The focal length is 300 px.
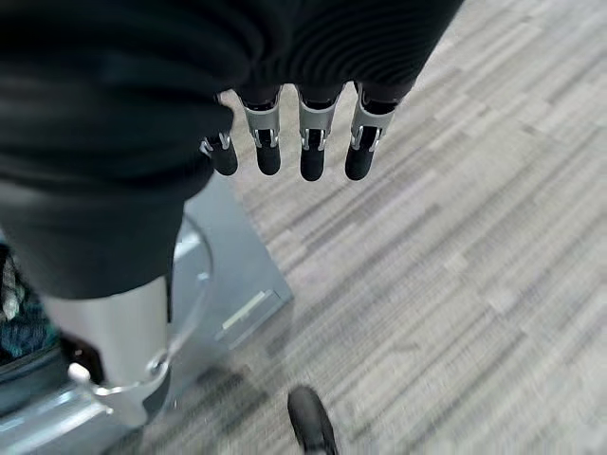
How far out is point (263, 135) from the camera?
0.525 feet

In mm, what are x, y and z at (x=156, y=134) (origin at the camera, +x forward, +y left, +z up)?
(52, 23, 19)

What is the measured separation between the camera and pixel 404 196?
72.2 centimetres

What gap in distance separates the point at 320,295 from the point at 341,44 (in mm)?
589

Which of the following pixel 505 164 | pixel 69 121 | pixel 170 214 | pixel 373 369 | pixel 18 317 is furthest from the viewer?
pixel 505 164

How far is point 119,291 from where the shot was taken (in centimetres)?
6.9

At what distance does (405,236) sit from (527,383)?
33.3 cm

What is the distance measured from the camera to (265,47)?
0.06 m

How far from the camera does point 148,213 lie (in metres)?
0.06

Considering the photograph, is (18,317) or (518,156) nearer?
(18,317)

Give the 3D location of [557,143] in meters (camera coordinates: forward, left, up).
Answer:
(0.728, -0.645, 0.238)

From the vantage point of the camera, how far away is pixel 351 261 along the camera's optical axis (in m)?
0.66

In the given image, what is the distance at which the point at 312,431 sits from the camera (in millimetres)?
501

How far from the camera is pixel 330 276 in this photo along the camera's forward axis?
0.65 metres

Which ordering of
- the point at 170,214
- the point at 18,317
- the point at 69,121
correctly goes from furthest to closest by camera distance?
the point at 18,317
the point at 170,214
the point at 69,121

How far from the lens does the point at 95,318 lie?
0.07 meters

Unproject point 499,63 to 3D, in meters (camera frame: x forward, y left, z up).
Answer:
(0.884, -0.613, 0.526)

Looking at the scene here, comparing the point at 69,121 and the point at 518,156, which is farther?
the point at 518,156

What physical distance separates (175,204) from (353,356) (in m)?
0.57

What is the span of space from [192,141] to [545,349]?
69.6 centimetres

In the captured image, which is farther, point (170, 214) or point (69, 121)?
point (170, 214)

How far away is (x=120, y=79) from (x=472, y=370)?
646 millimetres

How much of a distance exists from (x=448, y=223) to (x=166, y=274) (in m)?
0.70
